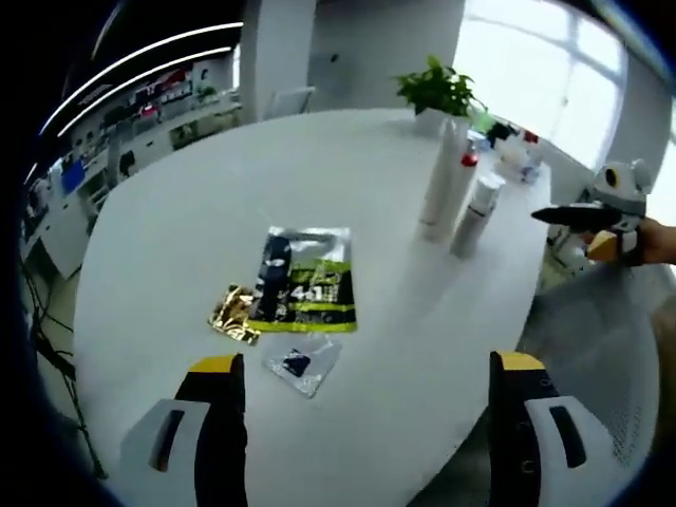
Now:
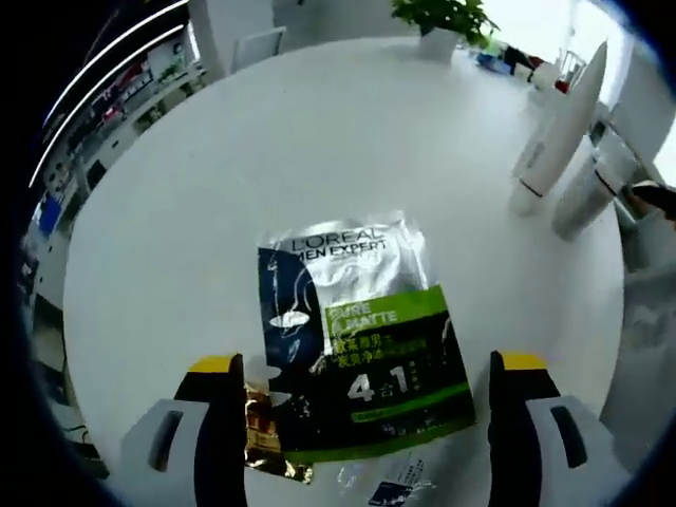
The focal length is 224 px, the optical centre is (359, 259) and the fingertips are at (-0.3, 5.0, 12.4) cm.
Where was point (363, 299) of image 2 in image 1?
[312, 259]
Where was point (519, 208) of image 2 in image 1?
[420, 234]
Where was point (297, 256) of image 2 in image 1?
[287, 239]
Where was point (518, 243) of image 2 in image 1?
[412, 252]
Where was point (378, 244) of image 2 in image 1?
[328, 239]
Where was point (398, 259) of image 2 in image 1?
[335, 247]
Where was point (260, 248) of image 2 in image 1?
[269, 233]
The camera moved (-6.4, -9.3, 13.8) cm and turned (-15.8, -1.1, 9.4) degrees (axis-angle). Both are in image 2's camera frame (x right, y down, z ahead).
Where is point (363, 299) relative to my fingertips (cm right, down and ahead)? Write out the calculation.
Match in image 1: (312, 259)
Lens distortion: small
With the camera's turn undone = (312, 259) rotated by (15.8, 1.1, -9.4) degrees = (310, 204)
Shift in y = 204 - 299 = -95 px
Pixels from centre = 204 - 259 = -55 px
Depth = (focal length * move down - pixels from centre * move ahead) / shift = (224 * (-9.3) - (-55) * 13.8) / (-95) = (-2083.2 - (-759)) / (-95) = -1324.2 / (-95) = 13.9 cm
Right of the camera = (x - centre x) * depth / focal length = (363 - 359) * 13.9 / 224 = 0.2 cm
Down from the camera = (y - centre y) * depth / focal length = (299 - 259) * 13.9 / 224 = 2.5 cm
Offset = (right, down, depth) - fingertips = (0.2, 2.5, 13.9) - (-0.3, 5.0, 12.4) = (0.5, -2.5, 1.5) cm
Between the fingers? no
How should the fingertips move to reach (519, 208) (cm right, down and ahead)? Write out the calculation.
Match in image 1: (420, 234)
Lens distortion: too large to triangulate
Depth by eye ≈ 16.7 cm
Right of the camera ≈ 14.9 cm
Down from the camera ≈ -4.8 cm
Offset = (right, down, depth) - fingertips = (14.9, -4.8, 16.7) - (-0.3, 5.0, 12.4) = (15.2, -9.8, 4.3) cm
Between the fingers? no
